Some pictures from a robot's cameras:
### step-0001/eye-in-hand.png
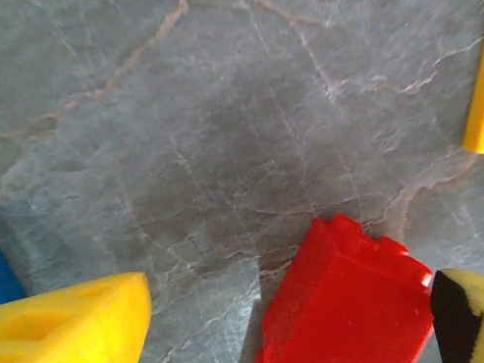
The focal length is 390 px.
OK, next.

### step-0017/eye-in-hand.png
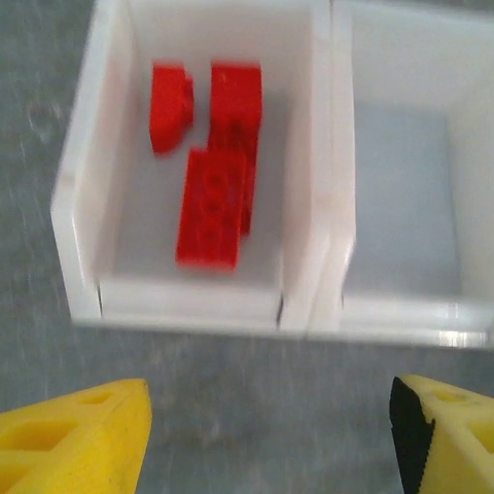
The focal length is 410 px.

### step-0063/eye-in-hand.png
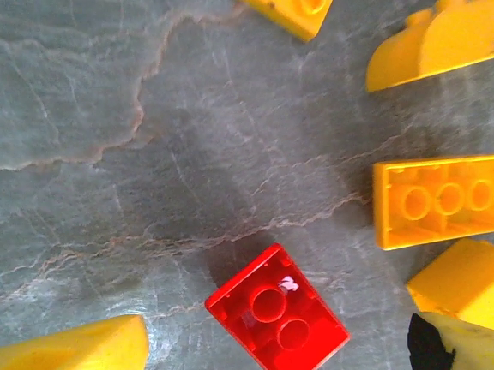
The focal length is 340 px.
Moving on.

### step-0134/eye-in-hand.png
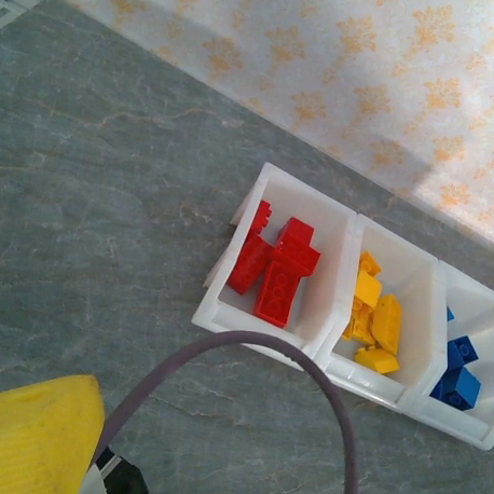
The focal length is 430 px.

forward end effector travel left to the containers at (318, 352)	24.8 cm
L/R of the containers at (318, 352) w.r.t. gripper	right
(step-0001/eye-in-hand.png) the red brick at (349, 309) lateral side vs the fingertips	right
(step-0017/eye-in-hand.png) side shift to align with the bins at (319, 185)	right: 2.4 cm
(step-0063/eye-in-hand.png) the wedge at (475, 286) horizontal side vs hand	right
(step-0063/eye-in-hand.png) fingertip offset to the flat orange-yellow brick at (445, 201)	right: 6.9 cm, up: 1.4 cm, forward: 5.6 cm
